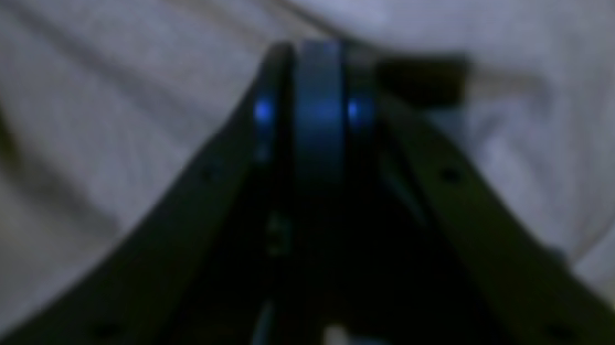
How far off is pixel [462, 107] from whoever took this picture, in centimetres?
12.4 centimetres
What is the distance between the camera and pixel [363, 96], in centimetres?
9.8 centimetres
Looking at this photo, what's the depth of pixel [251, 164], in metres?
0.086 metres
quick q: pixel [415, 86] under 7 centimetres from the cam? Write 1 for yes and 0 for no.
0
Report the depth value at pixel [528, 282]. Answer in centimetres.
6.5 centimetres
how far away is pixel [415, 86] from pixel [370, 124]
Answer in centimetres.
3.1 centimetres
